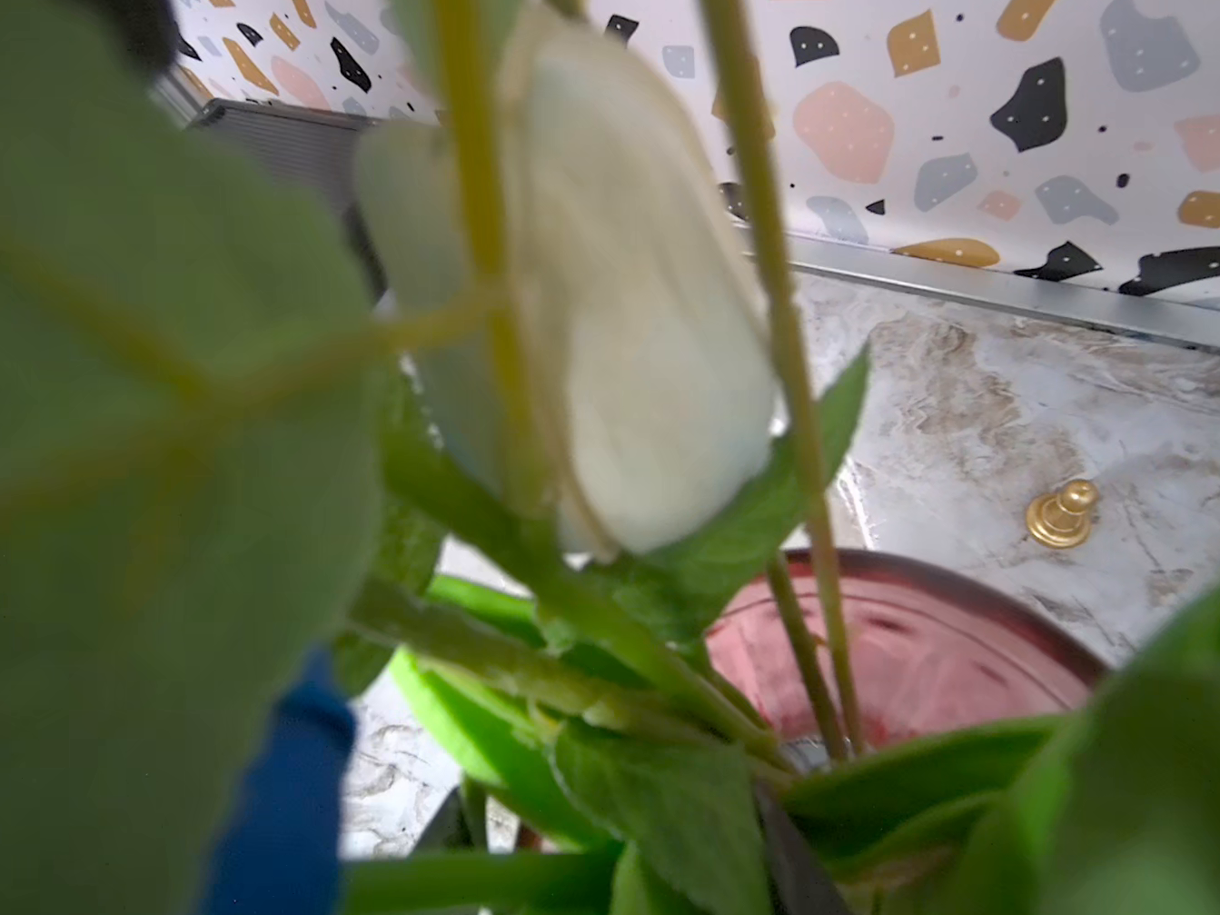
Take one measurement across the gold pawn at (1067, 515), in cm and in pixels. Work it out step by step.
Physical size ≈ 3.5 cm
Opposite edges: (1031, 533), (1098, 501)
Size in pixels = √((1098 − 1031)² + (533 − 501)²) = 74 px
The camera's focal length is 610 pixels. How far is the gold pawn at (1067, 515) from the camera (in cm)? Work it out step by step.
Depth = focal length × physical size / size in pixels = 610 × 3.5 / 74 = 28.9 cm
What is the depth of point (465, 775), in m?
0.102
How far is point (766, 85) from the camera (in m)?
0.353
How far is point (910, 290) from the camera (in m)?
0.369
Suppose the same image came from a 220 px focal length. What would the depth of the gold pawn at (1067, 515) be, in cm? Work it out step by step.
Depth = focal length × physical size / size in pixels = 220 × 3.5 / 74 = 10.4 cm
